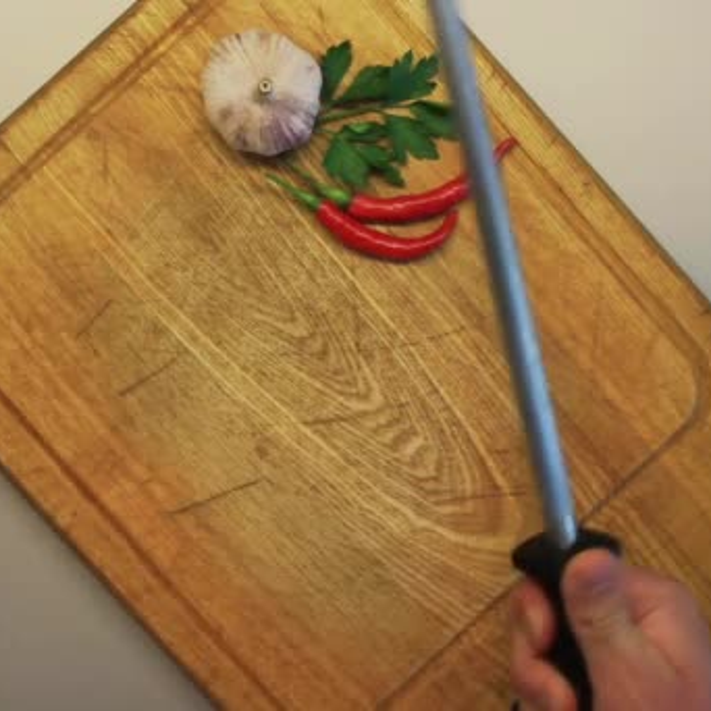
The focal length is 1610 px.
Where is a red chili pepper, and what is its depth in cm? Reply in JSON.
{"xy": [410, 202], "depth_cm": 68.5}
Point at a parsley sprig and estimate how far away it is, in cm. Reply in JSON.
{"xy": [381, 115], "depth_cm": 69.0}
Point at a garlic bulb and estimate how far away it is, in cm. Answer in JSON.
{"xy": [262, 92], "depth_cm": 65.7}
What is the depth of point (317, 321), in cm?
68.5
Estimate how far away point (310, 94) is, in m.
0.67
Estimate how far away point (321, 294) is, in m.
0.69
